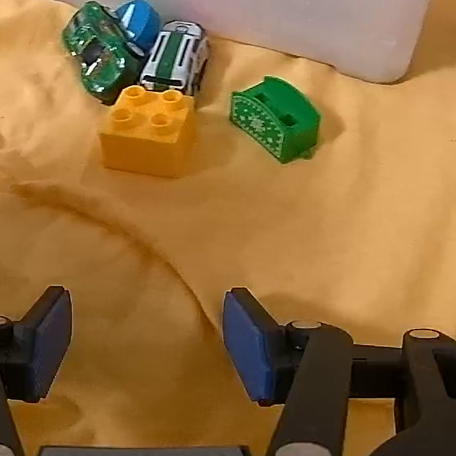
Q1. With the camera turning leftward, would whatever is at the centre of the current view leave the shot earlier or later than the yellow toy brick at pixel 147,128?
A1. earlier

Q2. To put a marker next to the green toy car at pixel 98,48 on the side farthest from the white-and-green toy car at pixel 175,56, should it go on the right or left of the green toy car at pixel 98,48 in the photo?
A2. left

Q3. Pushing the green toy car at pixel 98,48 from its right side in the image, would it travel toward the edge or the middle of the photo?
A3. the edge

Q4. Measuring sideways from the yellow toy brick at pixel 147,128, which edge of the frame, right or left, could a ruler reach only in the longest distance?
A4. right

